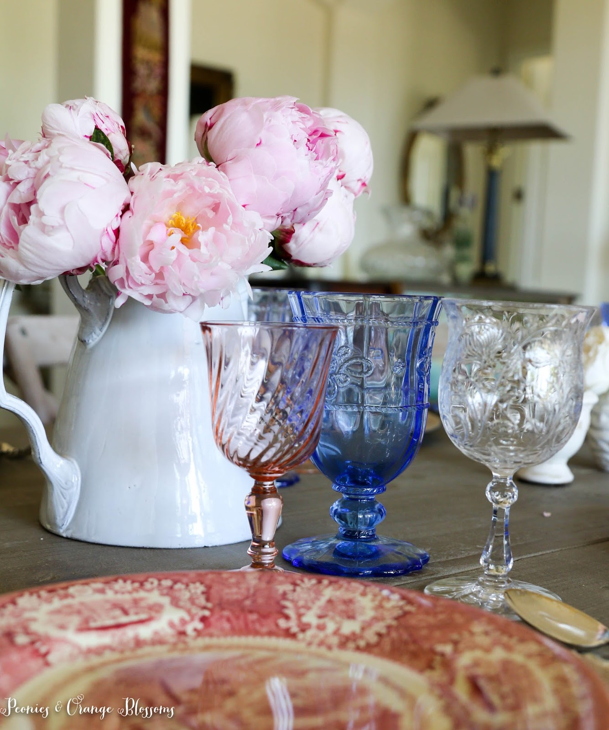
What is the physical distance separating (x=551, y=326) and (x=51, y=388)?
115 inches

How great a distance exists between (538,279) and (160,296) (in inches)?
146

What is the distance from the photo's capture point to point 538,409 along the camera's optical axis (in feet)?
1.76

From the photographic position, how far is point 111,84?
262cm

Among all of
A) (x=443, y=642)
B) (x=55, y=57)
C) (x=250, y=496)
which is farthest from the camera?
(x=55, y=57)

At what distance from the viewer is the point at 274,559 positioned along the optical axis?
528 millimetres

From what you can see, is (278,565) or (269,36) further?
(269,36)

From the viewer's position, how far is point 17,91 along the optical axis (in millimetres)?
3215

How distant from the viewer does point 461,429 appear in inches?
21.7

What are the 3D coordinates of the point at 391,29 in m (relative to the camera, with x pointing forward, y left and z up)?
(4.44, -0.48, 1.84)

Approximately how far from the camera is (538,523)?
73 cm

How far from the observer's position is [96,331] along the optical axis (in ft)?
1.98

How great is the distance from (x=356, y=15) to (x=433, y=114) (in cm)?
113

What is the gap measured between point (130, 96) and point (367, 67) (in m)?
1.98

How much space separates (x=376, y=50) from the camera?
14.3ft

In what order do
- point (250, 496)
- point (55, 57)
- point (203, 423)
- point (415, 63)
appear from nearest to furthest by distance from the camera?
point (250, 496), point (203, 423), point (55, 57), point (415, 63)

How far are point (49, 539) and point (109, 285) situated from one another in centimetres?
20

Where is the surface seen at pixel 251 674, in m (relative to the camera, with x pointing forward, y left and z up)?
(0.36, 0.02, -0.14)

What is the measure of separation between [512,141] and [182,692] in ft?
11.9

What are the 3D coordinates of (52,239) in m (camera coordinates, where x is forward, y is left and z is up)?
(0.48, 0.15, 0.07)

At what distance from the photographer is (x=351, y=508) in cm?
62

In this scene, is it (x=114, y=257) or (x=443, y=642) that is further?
(x=114, y=257)

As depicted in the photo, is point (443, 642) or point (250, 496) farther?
point (250, 496)
